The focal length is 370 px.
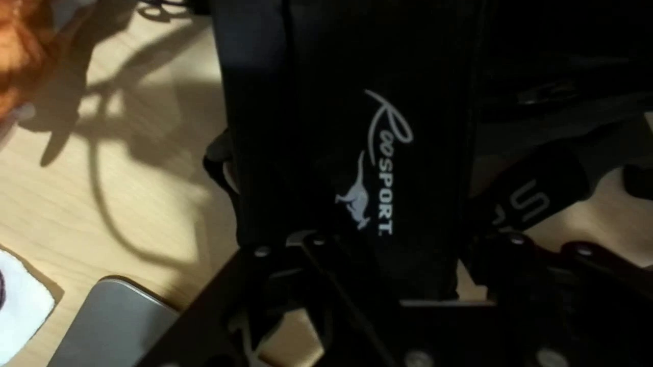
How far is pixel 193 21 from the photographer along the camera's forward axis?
168 mm

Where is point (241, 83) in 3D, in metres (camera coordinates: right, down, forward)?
(-0.031, -0.037, 0.135)

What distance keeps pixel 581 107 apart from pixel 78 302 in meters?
0.301

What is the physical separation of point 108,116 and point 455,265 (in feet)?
0.594

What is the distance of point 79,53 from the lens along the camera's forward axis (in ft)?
0.585

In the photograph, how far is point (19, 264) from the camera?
22.9 centimetres

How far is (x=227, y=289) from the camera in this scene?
99 mm

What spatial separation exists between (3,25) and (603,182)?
251mm

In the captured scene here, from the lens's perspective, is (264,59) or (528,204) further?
(528,204)

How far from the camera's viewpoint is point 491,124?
170mm

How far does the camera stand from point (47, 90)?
187 millimetres

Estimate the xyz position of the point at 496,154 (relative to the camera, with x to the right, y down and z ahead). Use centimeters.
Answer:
(8.0, -1.4, 17.9)

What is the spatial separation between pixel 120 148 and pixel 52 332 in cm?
15.3

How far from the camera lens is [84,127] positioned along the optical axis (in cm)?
19.3

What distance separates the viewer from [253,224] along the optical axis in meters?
0.159

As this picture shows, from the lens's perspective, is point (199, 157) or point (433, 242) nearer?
point (433, 242)

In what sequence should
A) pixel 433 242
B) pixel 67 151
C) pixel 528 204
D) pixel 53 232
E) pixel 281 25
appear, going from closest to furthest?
pixel 281 25 < pixel 433 242 < pixel 528 204 < pixel 67 151 < pixel 53 232

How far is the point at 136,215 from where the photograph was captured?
0.212m

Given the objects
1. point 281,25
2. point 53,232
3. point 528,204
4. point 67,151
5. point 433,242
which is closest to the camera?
point 281,25

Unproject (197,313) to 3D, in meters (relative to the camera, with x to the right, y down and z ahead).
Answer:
(-0.032, 0.031, 0.090)

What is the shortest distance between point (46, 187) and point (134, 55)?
0.097 meters

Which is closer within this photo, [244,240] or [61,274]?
[244,240]

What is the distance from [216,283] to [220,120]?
104 mm
